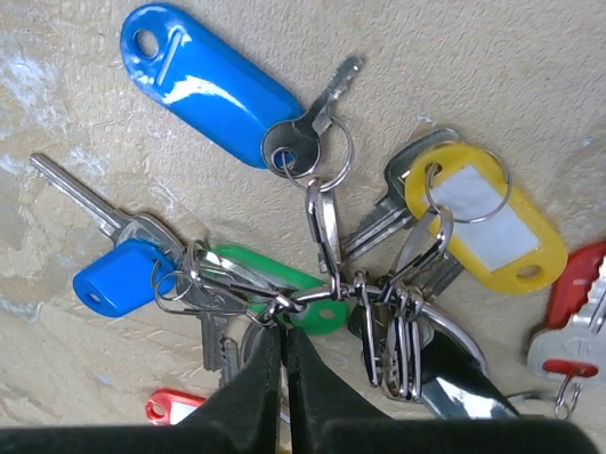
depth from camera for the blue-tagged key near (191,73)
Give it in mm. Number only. 103
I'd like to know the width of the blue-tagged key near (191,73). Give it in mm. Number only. 20
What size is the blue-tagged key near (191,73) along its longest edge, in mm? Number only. 40
